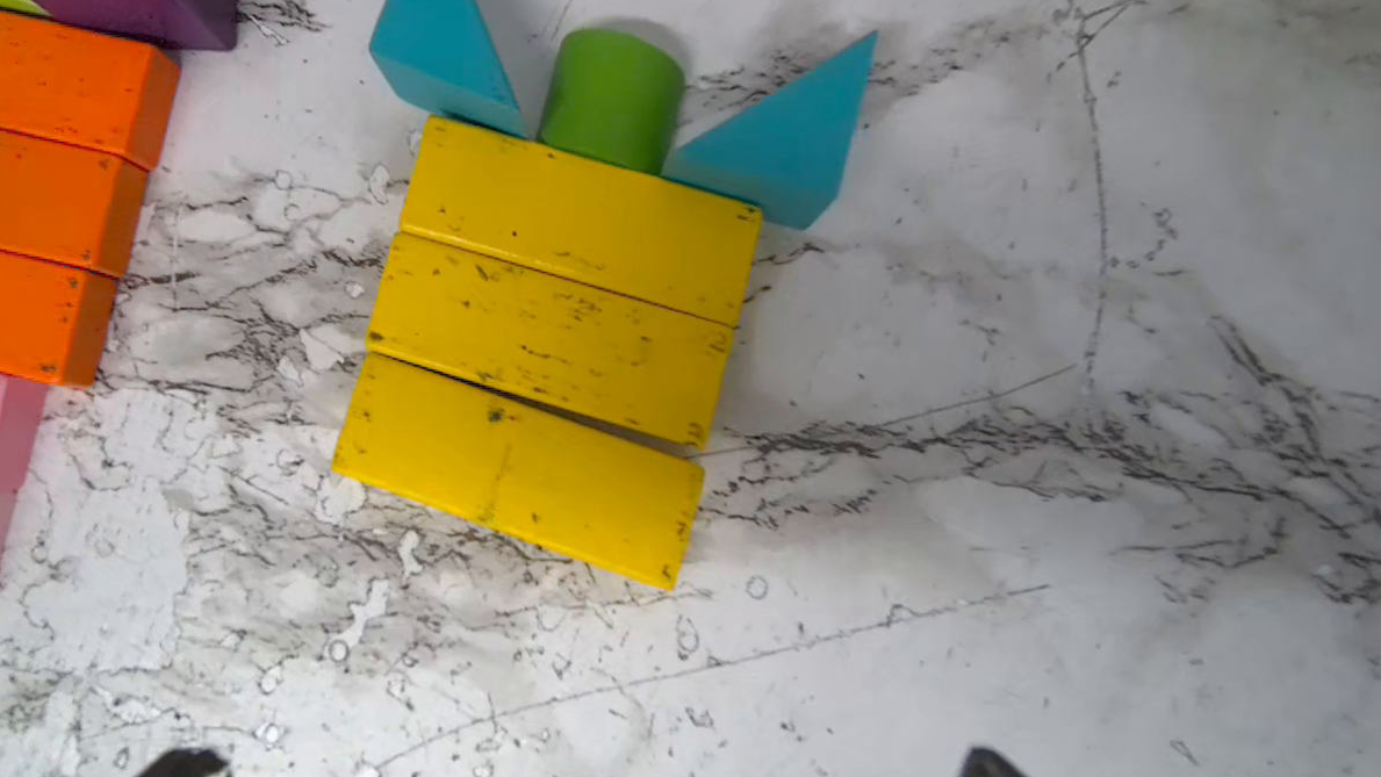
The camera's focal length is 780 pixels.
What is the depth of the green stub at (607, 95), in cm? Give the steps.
Physical span ≈ 3.5 cm
Opposite edges: (550, 81), (678, 113)
Span in pixels = √((678 − 550)² + (113 − 81)²) = 132 px
Distance = focal length × physical span ÷ span in pixels = 780 × 3.5 ÷ 132 = 20.7 cm
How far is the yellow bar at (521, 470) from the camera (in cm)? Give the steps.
Physical span ≈ 9.0 cm
Opposite edges: (350, 411), (689, 529)
Span in pixels = √((689 − 350)² + (529 − 411)²) = 359 px
Distance = focal length × physical span ÷ span in pixels = 780 × 9.0 ÷ 359 = 19.6 cm
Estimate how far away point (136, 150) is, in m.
0.213
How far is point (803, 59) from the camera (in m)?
0.220
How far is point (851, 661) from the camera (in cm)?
20.5
